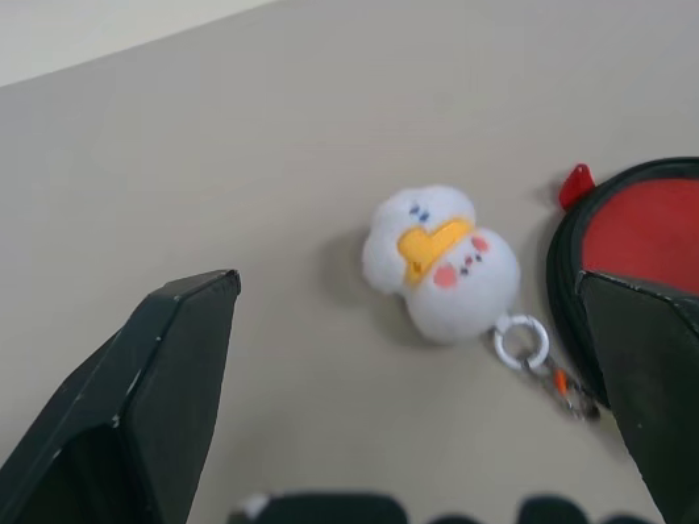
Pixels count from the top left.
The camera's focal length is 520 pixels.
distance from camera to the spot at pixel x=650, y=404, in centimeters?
7.8 centimeters

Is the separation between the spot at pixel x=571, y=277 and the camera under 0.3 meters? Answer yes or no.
Yes

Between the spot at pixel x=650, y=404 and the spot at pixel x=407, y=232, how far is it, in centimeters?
13.6 centimeters

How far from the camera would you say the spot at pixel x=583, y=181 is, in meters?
0.260 meters

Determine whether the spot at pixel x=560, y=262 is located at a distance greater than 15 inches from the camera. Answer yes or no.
No

